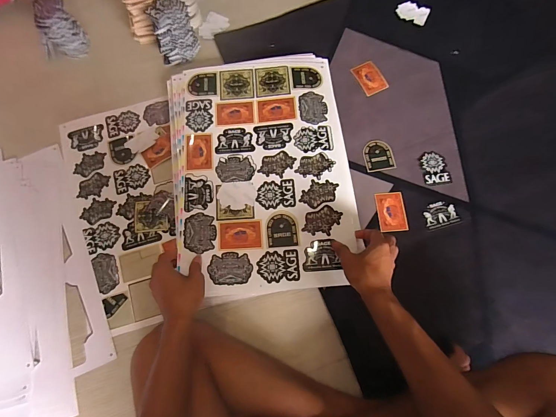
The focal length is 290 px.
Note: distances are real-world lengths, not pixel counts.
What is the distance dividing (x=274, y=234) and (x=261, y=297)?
12.5 cm

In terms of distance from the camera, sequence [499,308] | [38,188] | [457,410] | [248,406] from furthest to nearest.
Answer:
1. [38,188]
2. [499,308]
3. [248,406]
4. [457,410]

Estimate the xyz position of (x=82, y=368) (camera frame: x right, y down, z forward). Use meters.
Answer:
(-0.358, 0.292, 0.498)

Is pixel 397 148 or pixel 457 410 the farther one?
pixel 397 148

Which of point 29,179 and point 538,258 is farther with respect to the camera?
point 29,179

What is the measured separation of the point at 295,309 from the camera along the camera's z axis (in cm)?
54.3

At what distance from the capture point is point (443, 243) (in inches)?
22.63

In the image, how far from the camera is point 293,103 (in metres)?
0.612

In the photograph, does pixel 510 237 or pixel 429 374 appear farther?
pixel 510 237

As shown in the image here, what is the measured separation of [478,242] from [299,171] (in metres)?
0.367

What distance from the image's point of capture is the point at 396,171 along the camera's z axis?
24.34 inches

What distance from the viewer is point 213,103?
0.615 m

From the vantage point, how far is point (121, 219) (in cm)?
57.8

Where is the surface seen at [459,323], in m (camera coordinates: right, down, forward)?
(0.323, 0.206, 0.528)

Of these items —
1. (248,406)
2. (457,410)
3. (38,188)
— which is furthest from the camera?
(38,188)

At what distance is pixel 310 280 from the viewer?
0.516 metres

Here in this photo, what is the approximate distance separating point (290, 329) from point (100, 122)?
1.976 feet

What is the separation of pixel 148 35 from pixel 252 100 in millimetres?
307

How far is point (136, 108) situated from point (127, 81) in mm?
79

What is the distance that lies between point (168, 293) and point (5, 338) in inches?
14.87

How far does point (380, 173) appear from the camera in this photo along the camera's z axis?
2.026ft

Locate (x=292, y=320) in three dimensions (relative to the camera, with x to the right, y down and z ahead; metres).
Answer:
(0.026, 0.211, 0.539)

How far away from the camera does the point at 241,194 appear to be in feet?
1.851
